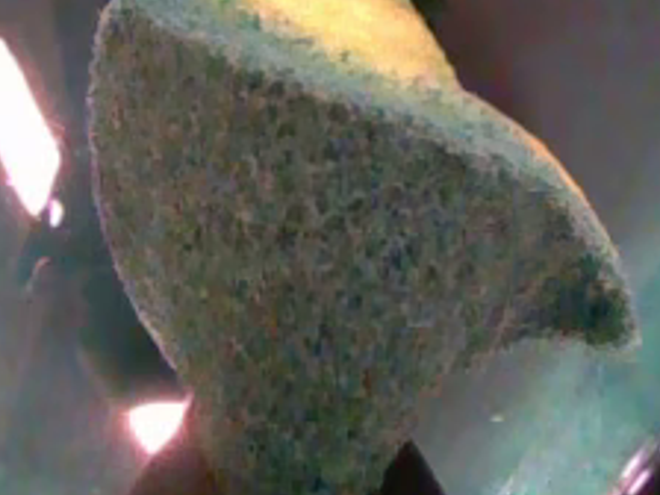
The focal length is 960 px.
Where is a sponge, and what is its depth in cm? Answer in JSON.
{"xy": [357, 237], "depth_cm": 7.4}
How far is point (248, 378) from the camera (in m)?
0.077
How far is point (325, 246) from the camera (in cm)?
7.4
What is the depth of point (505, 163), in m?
0.074
